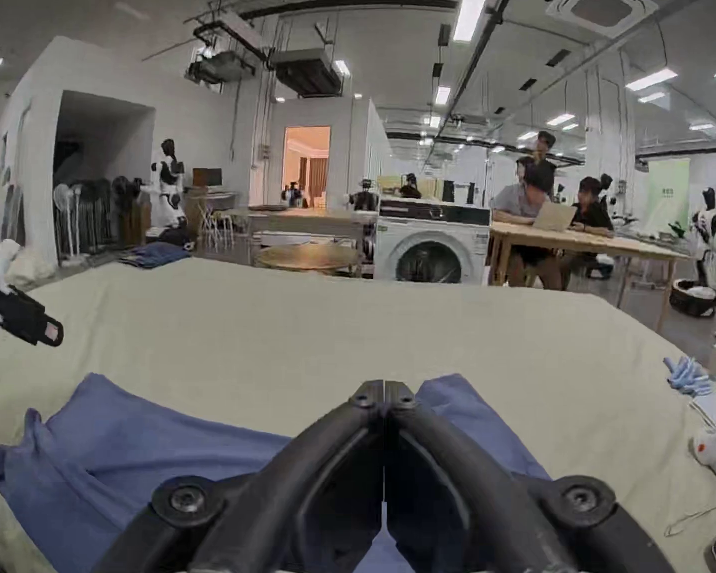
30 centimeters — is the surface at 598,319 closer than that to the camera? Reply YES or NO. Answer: NO.
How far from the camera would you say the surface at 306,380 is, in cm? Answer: About 43.9 centimeters.
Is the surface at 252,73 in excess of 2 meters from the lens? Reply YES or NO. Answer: YES.
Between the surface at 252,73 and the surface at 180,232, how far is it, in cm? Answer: About 404.3 centimeters.
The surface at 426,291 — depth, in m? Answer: About 0.906 meters.
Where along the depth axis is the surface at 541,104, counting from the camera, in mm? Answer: About 6097 millimeters.
